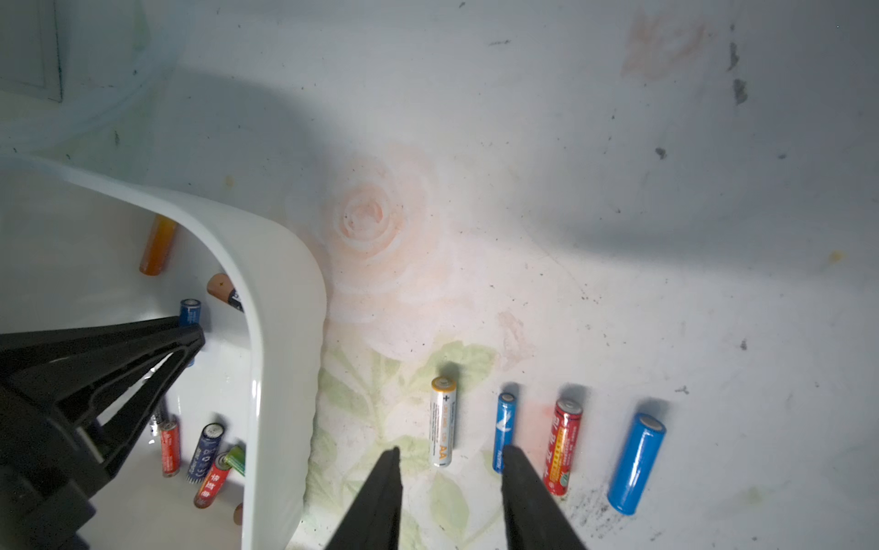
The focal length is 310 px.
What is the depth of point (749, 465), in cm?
15.5
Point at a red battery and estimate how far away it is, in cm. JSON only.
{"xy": [569, 411], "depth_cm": 16.0}
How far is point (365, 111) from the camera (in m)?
0.160
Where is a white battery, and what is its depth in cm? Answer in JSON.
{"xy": [444, 388], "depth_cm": 17.2}
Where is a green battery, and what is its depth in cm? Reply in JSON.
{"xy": [236, 453], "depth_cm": 22.2}
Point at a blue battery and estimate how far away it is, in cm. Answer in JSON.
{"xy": [648, 430], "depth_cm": 15.1}
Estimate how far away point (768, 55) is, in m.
0.121
